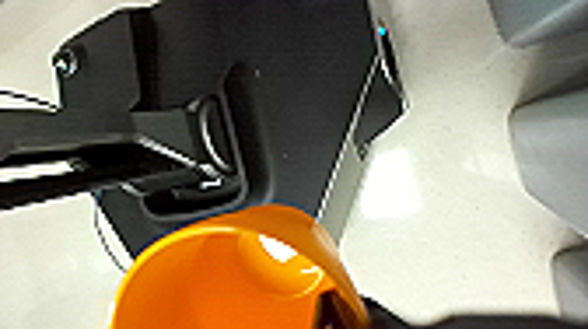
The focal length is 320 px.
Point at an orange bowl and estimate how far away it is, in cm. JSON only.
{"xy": [236, 274], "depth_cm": 18.0}
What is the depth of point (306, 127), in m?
0.454
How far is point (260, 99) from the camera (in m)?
0.480
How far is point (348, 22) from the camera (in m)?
0.441
